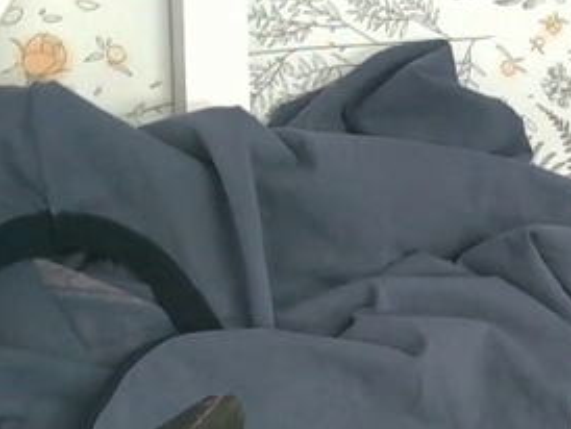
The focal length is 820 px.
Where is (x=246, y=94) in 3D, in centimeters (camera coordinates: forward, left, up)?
(37.8, 1.5, 5.2)

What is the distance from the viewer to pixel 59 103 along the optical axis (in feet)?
1.087

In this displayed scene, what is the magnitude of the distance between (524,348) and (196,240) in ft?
0.484

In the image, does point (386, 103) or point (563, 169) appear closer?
point (386, 103)

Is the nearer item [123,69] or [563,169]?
[123,69]

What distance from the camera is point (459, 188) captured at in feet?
1.221

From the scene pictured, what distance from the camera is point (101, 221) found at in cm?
34.0

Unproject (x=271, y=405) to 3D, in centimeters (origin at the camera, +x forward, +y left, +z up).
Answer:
(31.6, 0.5, -7.4)

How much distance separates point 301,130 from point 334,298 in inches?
2.90

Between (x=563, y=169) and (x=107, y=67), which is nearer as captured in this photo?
(x=107, y=67)

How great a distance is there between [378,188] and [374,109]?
0.185 ft

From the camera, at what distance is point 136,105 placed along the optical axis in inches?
15.08

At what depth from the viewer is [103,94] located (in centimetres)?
37.9

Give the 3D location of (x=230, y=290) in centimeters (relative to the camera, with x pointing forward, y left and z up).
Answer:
(33.5, 2.1, -3.1)

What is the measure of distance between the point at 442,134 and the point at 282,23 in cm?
9.3

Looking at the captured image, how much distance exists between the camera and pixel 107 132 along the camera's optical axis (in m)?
0.332

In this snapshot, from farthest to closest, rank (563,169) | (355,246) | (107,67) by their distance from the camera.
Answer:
(563,169), (107,67), (355,246)

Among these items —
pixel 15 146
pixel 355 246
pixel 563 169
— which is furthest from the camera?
pixel 563 169

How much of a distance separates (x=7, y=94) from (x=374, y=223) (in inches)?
5.88

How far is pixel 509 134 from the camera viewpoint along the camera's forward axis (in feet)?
1.327

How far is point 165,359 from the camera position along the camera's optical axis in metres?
0.319

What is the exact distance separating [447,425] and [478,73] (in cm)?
19.7

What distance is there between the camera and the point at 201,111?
344 mm
